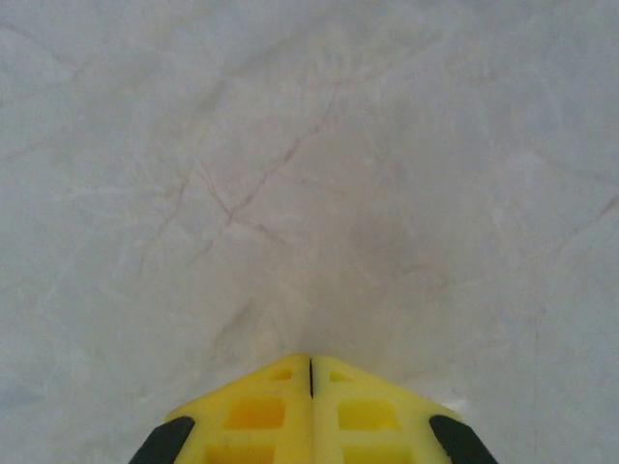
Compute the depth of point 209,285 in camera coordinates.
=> 93 millimeters
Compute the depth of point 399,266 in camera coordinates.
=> 88 millimeters
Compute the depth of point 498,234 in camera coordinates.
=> 84 millimeters
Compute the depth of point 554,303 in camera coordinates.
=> 87 millimeters
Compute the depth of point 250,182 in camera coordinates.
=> 87 millimeters
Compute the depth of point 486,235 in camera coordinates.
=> 85 millimeters
